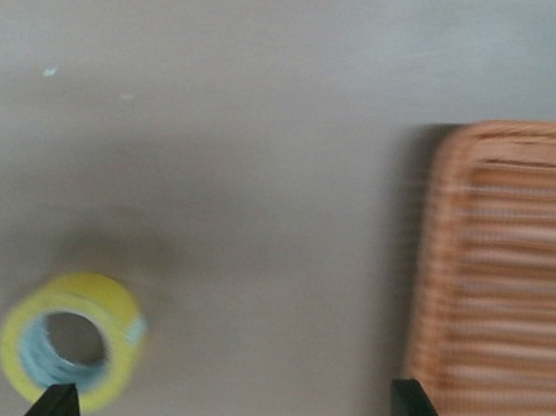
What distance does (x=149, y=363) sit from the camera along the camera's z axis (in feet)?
1.53

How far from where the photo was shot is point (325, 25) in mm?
402

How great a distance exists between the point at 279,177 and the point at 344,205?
5.8cm

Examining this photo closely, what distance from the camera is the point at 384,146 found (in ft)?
1.38

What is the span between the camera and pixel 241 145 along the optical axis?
0.42 meters

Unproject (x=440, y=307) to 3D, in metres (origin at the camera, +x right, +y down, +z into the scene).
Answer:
(0.121, 0.074, 0.394)

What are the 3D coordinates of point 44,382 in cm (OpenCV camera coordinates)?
(-19.4, 14.6, 43.7)

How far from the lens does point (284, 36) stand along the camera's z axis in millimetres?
404

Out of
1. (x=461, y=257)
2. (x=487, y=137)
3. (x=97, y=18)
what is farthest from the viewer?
(x=461, y=257)

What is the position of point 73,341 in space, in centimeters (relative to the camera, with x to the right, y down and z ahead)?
(-17.8, 11.6, 45.8)

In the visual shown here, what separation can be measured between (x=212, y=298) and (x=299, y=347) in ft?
0.29

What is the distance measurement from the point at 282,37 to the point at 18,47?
0.21 meters

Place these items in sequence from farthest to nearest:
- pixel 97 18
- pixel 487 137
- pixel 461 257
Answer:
1. pixel 461 257
2. pixel 97 18
3. pixel 487 137

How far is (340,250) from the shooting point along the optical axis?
1.445 ft

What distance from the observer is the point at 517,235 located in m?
0.43

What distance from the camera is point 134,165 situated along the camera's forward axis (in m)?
0.43

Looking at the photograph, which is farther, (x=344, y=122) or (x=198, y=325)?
(x=198, y=325)

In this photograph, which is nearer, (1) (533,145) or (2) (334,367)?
(1) (533,145)

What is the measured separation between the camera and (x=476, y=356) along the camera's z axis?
18.06 inches

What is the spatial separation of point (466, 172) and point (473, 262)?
0.08 m

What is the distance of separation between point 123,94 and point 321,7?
168 millimetres

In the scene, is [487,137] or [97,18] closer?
[487,137]

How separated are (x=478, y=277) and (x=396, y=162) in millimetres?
120
